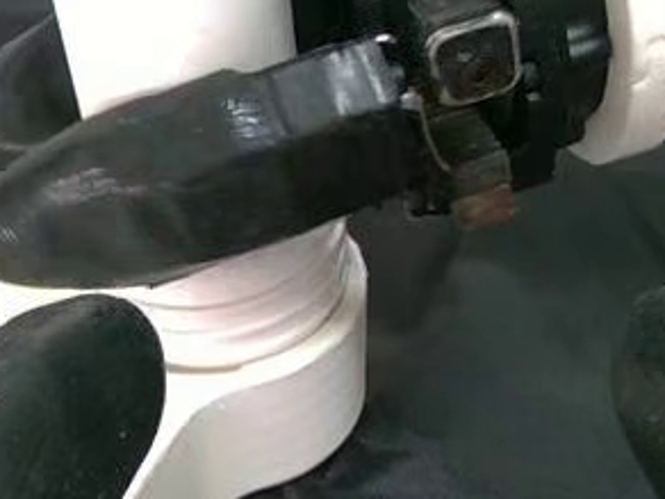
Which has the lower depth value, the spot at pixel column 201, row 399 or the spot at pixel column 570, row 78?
spot at pixel column 570, row 78

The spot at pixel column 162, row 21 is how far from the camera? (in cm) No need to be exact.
14

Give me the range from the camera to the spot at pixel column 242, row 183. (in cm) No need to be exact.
12

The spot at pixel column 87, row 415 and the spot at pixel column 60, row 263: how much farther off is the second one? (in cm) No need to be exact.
4

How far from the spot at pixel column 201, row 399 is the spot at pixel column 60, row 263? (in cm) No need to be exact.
7

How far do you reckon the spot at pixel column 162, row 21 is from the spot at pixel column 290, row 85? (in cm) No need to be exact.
3

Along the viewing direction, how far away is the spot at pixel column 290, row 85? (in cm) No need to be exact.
12

